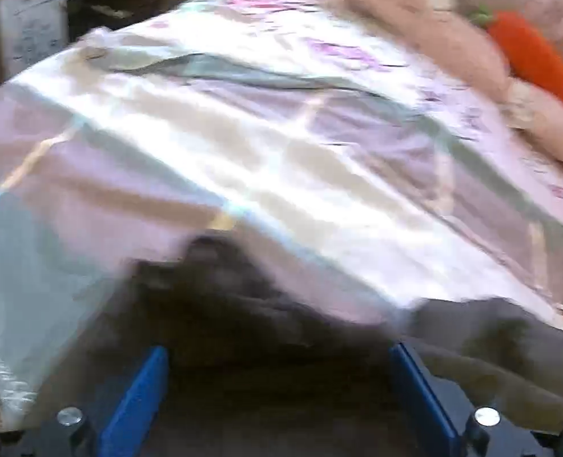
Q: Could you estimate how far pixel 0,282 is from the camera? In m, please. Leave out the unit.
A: 0.207
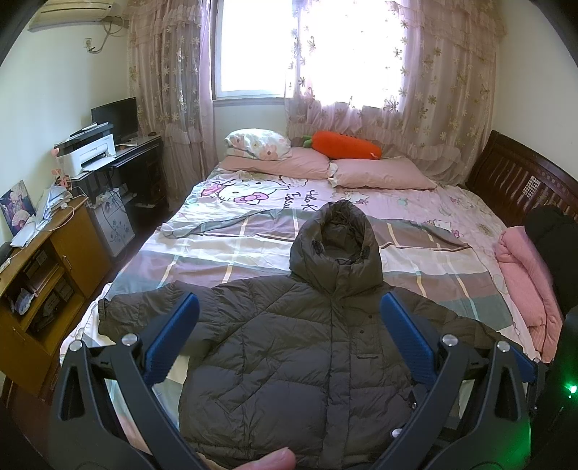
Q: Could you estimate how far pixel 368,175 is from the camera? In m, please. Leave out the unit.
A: 1.363
